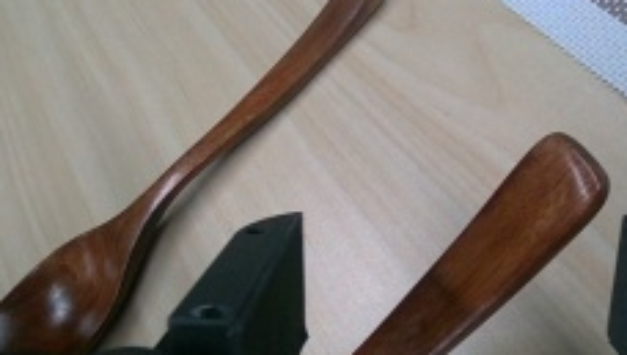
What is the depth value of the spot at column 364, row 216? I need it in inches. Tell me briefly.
It's about 6.7 inches away.

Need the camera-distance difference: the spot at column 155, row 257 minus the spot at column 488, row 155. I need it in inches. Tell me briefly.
The spot at column 155, row 257 is farther by 2.2 inches.

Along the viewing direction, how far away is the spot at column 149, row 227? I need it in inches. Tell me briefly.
Estimated at 8.1 inches.

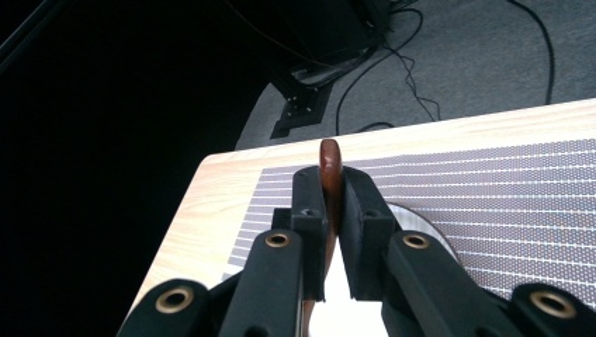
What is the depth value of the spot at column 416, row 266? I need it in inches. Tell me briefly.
It's about 2.4 inches away.

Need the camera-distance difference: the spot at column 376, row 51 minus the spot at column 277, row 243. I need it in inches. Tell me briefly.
The spot at column 376, row 51 is farther by 56.8 inches.

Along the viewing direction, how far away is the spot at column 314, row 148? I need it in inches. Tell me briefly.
Estimated at 16.9 inches.

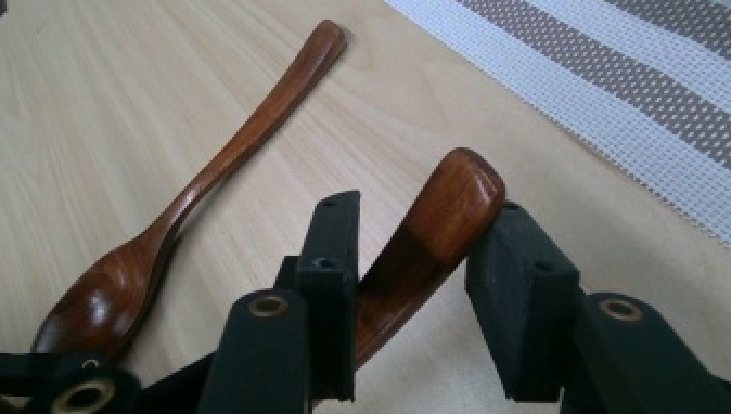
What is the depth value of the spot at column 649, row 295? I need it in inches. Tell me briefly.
It's about 4.5 inches away.

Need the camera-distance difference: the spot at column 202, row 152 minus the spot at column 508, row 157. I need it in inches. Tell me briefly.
The spot at column 202, row 152 is farther by 2.6 inches.

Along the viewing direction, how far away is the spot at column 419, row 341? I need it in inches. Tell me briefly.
Estimated at 5.5 inches.

